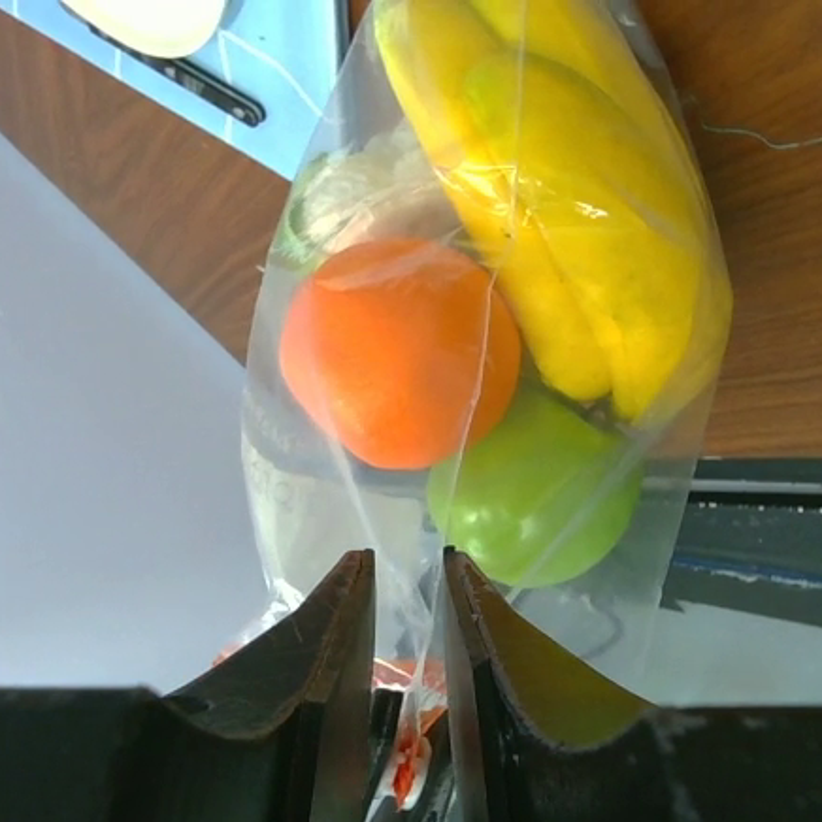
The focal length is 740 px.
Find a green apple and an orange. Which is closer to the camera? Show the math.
Green apple: pixel (538, 500), depth ≈ 24.2 cm
Orange: pixel (400, 334), depth ≈ 21.5 cm
Depths: 21.5 < 24.2
Closer to the camera: orange
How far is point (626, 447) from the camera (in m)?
0.247
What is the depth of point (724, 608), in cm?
50.9
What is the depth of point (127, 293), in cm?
73.5
